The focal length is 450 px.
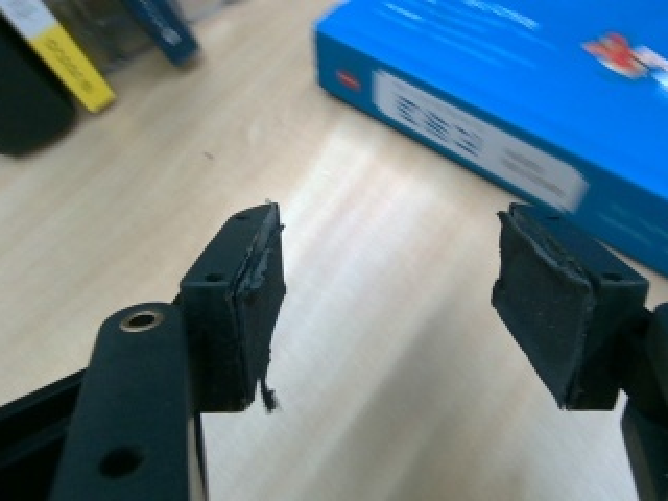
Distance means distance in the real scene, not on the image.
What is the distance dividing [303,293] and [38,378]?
9.3 centimetres

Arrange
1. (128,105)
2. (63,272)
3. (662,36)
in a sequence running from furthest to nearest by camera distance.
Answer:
(128,105), (63,272), (662,36)

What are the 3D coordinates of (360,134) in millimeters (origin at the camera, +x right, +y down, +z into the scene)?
(11, -49, 191)

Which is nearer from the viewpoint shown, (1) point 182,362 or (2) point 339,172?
(1) point 182,362

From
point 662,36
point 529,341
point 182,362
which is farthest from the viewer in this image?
point 662,36

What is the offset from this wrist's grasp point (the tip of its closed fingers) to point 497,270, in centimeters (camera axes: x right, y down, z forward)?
(3.7, 0.4, 3.6)

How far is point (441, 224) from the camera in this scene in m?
0.16

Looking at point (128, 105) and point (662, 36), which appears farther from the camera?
point (128, 105)

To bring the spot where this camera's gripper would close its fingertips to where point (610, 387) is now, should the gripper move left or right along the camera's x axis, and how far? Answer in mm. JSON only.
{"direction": "right", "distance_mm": 31}

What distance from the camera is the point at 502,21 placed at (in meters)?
0.17

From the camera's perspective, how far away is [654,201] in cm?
12.0

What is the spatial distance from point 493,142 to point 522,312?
78 millimetres

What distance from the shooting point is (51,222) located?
0.19 metres

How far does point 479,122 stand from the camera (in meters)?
0.15

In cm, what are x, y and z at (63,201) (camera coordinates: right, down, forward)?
(-11.4, -2.1, 19.9)

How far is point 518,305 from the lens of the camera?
93 mm

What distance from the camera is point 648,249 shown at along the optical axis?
0.432 feet

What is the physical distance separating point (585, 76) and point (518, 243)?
0.09 meters

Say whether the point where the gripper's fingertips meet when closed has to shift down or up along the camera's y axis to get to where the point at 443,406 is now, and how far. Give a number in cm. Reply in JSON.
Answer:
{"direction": "down", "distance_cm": 4.3}

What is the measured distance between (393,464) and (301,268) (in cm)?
7.0

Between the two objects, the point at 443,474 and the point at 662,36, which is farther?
the point at 662,36

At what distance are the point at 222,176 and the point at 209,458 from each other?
109mm

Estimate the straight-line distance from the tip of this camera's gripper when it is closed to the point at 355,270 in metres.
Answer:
0.05

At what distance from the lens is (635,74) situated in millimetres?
142

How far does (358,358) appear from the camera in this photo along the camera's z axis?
0.14m

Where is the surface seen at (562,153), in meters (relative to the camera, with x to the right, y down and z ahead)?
(0.070, -0.030, 0.133)

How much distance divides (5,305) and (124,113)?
10.2 cm
